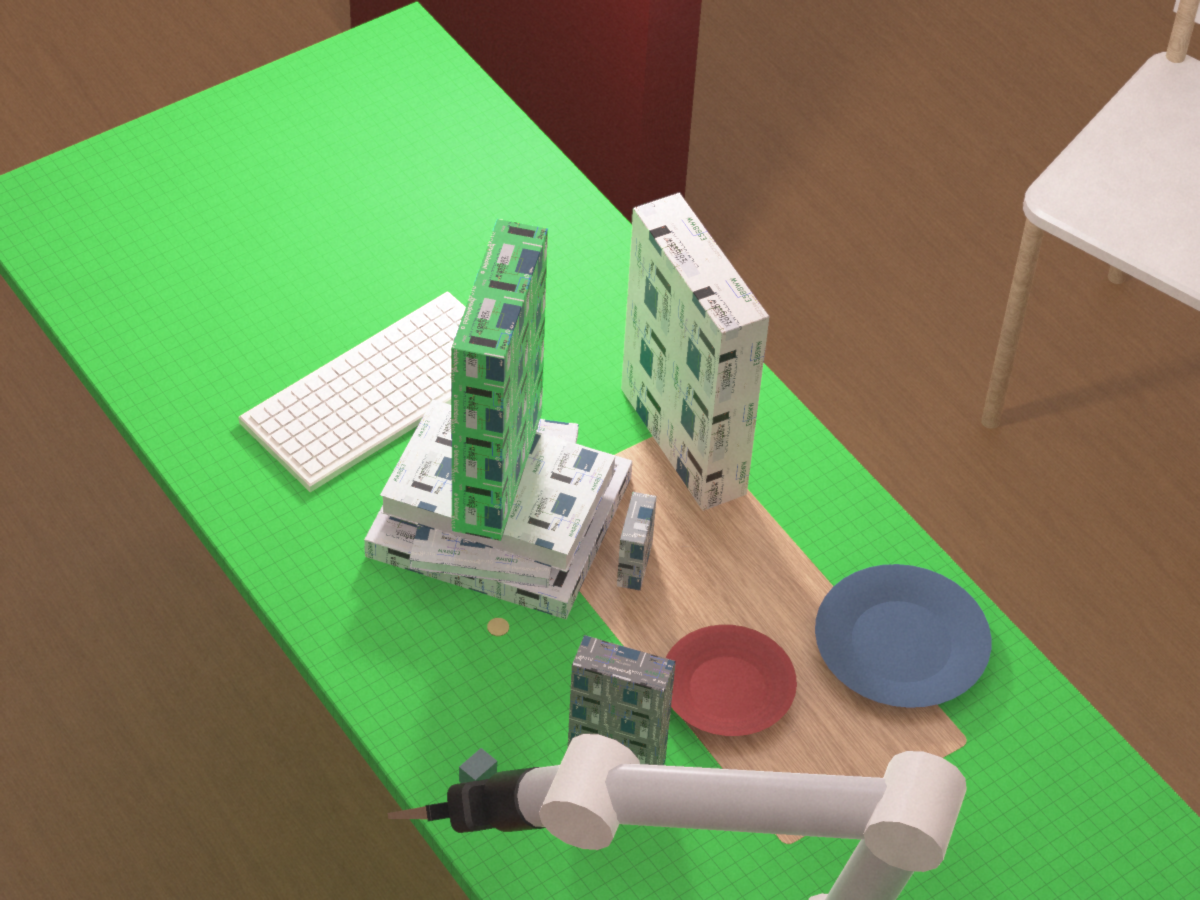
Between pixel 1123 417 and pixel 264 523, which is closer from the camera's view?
pixel 264 523

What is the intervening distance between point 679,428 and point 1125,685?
3.551ft

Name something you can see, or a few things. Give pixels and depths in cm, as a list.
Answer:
- plate (731, 680): 283.1 cm
- keyboard (360, 396): 305.0 cm

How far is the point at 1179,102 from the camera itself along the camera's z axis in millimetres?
3849

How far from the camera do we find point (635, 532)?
2.853 meters

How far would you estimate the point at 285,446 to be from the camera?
2.995 metres

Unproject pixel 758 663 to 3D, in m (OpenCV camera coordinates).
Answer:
(0.166, 0.223, 2.843)

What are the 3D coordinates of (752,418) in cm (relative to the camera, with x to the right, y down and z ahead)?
(16.2, -3.4, 289.4)

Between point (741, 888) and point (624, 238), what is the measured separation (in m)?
0.896

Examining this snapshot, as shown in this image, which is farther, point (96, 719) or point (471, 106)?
point (96, 719)

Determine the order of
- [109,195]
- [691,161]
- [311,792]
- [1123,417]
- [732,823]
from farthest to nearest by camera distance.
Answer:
[691,161] → [1123,417] → [311,792] → [109,195] → [732,823]

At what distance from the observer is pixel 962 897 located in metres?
2.680

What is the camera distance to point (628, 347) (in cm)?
302.2

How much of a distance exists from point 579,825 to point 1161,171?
175.8cm

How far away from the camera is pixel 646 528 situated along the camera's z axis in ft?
9.374

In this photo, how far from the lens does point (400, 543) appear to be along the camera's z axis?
289.6 cm

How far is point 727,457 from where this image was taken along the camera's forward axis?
2.926m

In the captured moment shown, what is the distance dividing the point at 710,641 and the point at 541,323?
377mm
